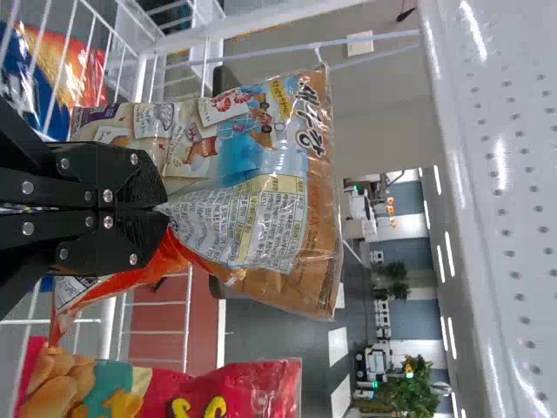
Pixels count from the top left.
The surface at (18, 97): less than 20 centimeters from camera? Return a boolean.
False
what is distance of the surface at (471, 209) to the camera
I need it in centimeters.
About 27.3 centimeters
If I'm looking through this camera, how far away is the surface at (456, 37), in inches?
About 12.6 inches
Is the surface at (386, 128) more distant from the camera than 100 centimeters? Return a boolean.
True
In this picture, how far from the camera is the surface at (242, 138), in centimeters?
About 19.5 centimeters
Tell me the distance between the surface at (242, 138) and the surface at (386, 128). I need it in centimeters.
About 156.0 centimeters
